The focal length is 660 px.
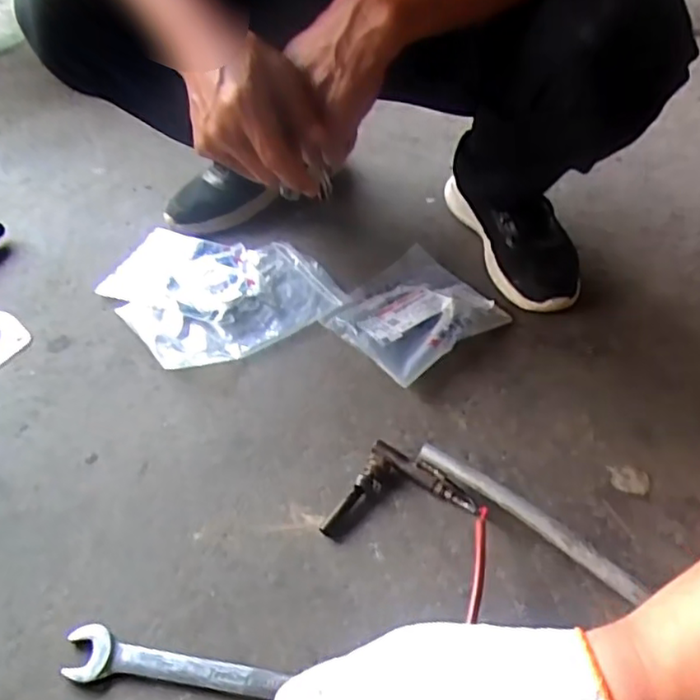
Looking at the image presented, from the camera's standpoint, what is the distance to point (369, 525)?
582mm

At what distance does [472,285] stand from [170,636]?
50.3 centimetres

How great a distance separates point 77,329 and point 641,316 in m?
0.660

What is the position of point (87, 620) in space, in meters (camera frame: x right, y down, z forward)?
(-0.213, 0.220, 0.533)

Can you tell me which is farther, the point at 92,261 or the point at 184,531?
the point at 92,261

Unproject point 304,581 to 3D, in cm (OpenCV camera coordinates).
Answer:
(-3.8, 19.3, 54.8)

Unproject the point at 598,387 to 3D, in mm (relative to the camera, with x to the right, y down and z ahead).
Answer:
(258, 39, 682)

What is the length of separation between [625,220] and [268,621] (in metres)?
0.687

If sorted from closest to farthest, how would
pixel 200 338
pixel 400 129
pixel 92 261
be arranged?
pixel 200 338 < pixel 92 261 < pixel 400 129

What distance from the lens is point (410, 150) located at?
1.073 metres

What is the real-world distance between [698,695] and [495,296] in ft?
1.914

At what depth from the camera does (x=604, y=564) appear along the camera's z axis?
0.502m

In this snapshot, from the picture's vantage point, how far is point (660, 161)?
99.7 cm

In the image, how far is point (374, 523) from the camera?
1.912ft

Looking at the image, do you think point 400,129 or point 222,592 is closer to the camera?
point 222,592

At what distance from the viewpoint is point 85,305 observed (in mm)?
817

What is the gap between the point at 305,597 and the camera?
53.6cm

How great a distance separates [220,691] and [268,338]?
0.372 meters

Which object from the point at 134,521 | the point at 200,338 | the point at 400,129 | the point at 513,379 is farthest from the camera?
the point at 400,129

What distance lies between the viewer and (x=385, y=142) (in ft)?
3.551

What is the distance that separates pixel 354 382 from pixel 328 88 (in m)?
0.302

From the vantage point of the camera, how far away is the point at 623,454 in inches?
24.77
